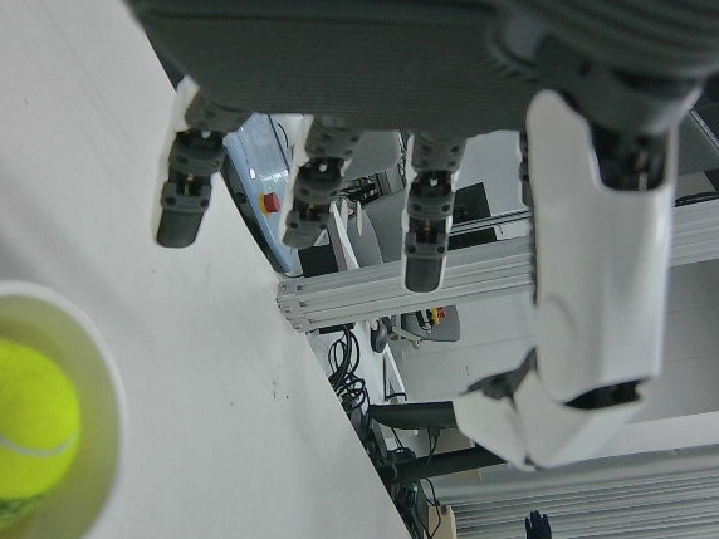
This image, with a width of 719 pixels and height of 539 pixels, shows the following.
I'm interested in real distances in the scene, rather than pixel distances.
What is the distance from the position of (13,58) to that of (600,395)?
33.5cm

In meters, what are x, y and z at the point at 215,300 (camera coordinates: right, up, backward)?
(-0.123, -0.027, -0.496)

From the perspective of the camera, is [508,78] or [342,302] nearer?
[508,78]

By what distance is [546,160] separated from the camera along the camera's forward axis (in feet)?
0.253

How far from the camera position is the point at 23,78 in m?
0.311

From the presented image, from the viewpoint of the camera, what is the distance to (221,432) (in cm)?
45.7

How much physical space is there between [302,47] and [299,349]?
2.061ft

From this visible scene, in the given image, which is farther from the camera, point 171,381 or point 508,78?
point 171,381

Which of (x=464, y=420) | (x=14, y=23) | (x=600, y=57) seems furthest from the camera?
(x=14, y=23)

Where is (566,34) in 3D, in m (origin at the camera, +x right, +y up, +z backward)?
(0.021, 0.024, -0.059)

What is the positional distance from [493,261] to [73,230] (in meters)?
0.417

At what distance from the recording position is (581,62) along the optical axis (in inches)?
2.66

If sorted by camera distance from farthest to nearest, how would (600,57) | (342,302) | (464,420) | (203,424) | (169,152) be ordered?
1. (342,302)
2. (203,424)
3. (169,152)
4. (464,420)
5. (600,57)

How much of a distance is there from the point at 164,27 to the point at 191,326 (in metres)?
0.393

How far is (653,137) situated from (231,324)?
47.9 cm

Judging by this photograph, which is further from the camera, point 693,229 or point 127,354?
point 693,229

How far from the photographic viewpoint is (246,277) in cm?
57.7

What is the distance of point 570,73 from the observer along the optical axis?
2.74 inches

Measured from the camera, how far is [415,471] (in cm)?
92.2

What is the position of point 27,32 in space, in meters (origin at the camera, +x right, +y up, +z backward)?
(-0.179, 0.128, -0.316)

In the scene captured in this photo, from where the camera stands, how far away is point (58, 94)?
33.6cm

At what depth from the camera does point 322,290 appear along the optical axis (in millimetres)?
649

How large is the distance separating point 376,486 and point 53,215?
0.697 m
